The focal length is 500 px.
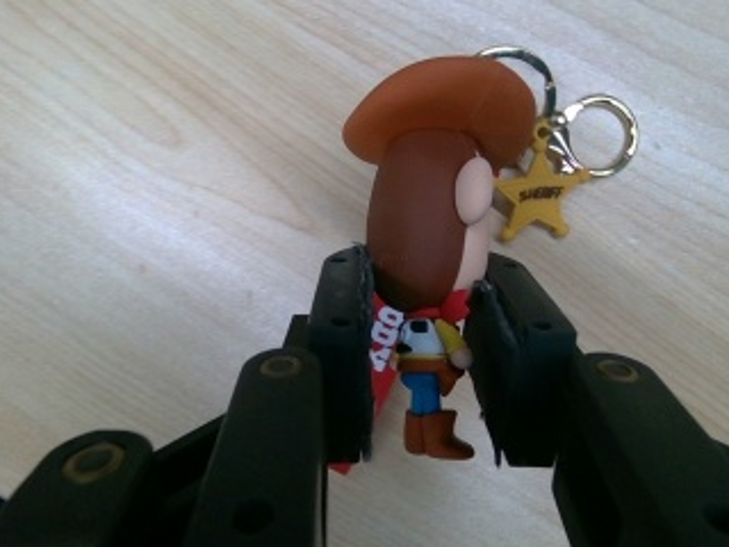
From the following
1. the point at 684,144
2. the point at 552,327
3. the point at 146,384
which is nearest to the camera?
the point at 552,327

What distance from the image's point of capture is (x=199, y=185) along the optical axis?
0.152 m

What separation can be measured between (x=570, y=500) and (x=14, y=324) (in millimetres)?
170

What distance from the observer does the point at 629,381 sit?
2.80 inches

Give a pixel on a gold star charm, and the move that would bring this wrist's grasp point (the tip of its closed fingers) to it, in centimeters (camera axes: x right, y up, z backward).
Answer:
[538, 197], offset (3.9, 3.1, -3.1)

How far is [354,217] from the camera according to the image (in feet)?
0.492

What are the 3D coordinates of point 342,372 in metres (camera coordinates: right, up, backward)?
(-0.003, -0.016, -0.081)

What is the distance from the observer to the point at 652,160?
14.2 cm

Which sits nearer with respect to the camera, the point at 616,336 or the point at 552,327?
the point at 552,327

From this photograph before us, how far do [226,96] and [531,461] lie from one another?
0.417 feet

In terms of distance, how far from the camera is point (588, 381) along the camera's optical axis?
71mm

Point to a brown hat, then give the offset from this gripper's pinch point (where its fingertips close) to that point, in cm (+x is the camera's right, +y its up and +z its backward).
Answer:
(429, 110), offset (0.0, 4.0, 1.8)

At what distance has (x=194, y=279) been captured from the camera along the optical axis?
156 millimetres

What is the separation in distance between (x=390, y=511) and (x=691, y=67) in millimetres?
163

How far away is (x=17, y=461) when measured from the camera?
16.8 centimetres

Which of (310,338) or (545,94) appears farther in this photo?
(545,94)

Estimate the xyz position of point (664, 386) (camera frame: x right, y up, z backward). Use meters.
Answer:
(0.043, -0.016, -0.070)

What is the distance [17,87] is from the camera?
0.152 m

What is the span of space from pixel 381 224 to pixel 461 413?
0.081 meters
